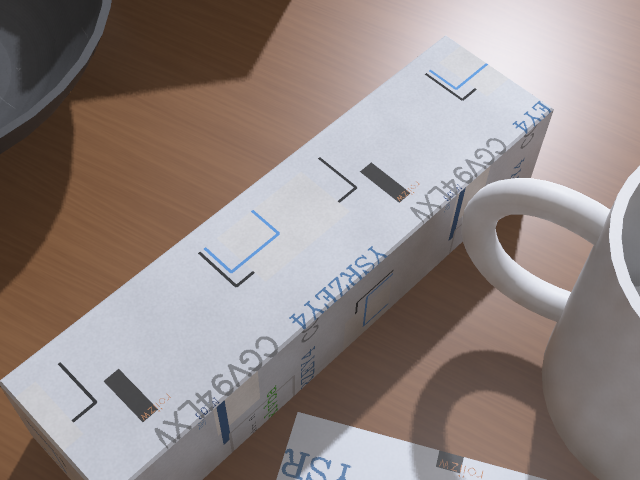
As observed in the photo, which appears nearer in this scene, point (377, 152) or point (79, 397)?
point (79, 397)

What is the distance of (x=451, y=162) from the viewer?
0.291 metres

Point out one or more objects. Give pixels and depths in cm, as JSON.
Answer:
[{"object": "mug", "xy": [586, 319], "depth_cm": 24.9}]

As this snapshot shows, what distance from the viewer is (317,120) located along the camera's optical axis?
1.147ft

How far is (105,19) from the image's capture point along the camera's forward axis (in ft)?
1.038

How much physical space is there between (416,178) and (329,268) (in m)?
0.041

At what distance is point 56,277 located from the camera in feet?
1.024

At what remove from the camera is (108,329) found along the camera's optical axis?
0.847 feet

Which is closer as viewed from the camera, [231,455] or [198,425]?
[198,425]

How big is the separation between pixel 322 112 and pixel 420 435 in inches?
5.05

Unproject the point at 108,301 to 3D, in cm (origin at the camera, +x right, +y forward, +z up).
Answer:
(-5.8, 26.3, -1.7)

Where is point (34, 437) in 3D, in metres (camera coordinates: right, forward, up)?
(-0.083, 0.278, -0.057)

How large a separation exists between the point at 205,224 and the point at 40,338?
69mm

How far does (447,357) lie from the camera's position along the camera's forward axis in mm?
299

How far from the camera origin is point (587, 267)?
0.253 m

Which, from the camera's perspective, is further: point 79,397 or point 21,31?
point 21,31

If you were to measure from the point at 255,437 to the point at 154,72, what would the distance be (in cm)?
15.1

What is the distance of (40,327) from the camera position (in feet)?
0.991
